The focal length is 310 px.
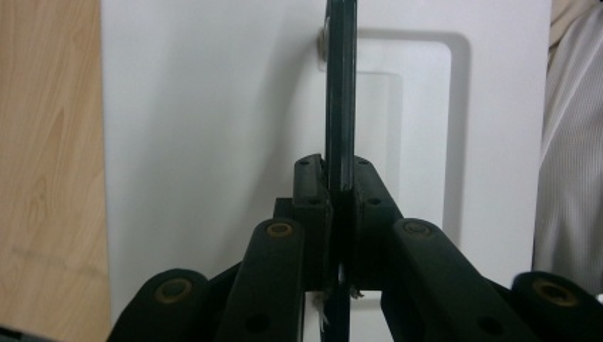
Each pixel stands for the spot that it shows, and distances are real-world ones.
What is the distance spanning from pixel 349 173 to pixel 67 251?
1.179 feet

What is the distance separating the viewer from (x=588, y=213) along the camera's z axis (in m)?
0.310

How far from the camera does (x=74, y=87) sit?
0.316 metres

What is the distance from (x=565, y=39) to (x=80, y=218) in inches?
22.16

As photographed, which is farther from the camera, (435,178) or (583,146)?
(583,146)

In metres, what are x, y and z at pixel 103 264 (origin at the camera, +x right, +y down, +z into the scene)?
(-0.209, 0.098, 0.323)

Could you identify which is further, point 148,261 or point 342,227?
point 148,261

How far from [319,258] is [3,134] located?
395 mm

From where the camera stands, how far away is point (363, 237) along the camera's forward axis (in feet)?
0.256

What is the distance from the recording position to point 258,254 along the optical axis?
0.214ft

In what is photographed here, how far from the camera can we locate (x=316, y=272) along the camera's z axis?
79mm

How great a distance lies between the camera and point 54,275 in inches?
12.67

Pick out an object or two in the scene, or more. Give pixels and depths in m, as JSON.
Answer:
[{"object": "thin handle bar", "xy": [340, 113], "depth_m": 0.085}, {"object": "striped sleeve", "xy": [573, 143], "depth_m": 0.317}]

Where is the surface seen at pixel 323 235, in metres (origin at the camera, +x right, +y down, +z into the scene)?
(0.006, 0.016, 0.078)

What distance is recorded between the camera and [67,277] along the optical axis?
322mm

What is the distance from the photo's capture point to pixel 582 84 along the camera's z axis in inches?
12.65

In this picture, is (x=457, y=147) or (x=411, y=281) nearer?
(x=411, y=281)

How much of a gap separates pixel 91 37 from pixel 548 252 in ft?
1.769
